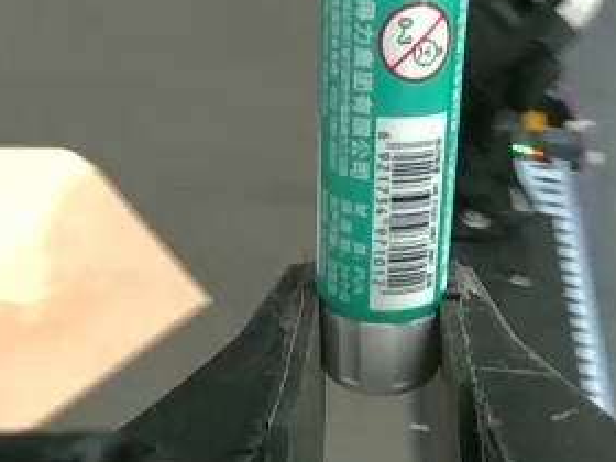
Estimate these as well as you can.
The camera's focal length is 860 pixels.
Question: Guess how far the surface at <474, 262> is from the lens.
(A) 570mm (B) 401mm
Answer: (A) 570mm

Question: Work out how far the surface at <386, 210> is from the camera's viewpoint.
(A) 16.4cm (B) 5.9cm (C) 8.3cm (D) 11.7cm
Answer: (D) 11.7cm

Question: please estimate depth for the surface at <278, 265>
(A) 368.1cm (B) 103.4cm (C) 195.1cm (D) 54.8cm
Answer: (D) 54.8cm

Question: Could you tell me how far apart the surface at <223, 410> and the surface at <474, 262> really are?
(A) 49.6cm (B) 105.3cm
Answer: (A) 49.6cm

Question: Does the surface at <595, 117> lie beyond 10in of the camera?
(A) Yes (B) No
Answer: (A) Yes

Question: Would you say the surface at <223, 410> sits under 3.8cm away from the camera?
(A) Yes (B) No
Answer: (B) No

